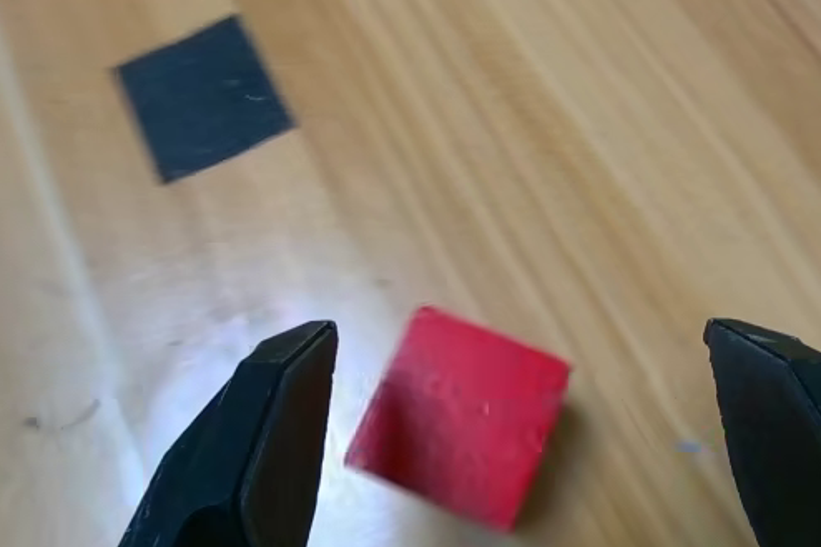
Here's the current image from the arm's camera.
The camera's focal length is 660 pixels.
- Estimate the camera's range to the red block at 459,414.
- I'd estimate 0.141 m.
- Is the red block at 459,414 more than 0.022 m in width? Yes or no?
- yes
